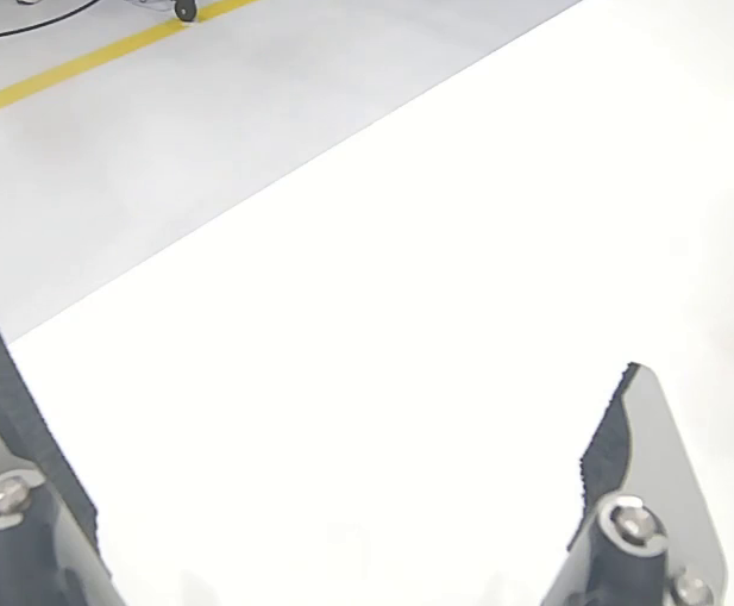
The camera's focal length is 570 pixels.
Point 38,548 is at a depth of 7.3 cm.
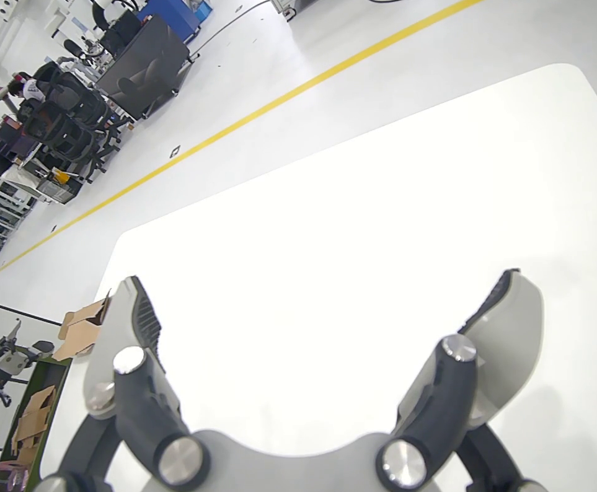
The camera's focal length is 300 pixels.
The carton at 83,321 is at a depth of 68.3 cm.
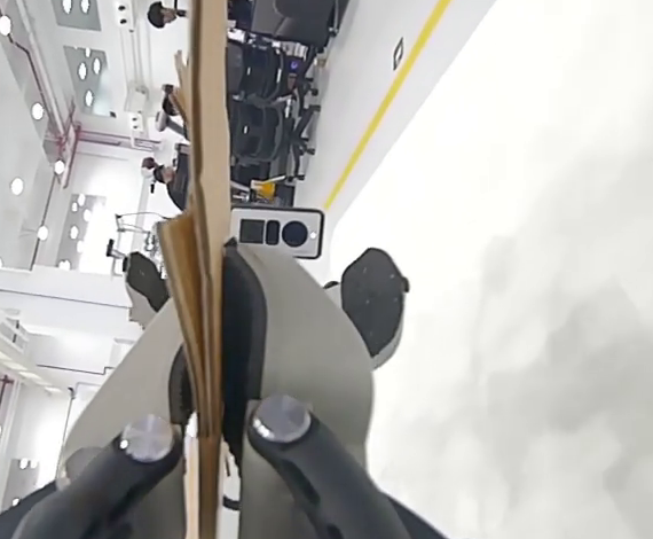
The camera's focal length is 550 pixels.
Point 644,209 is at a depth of 28.4 cm.
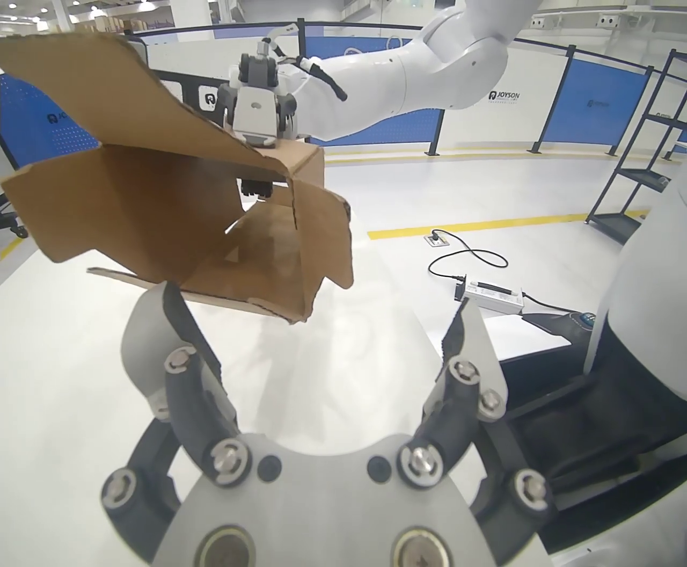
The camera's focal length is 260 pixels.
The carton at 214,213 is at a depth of 17.9 cm.
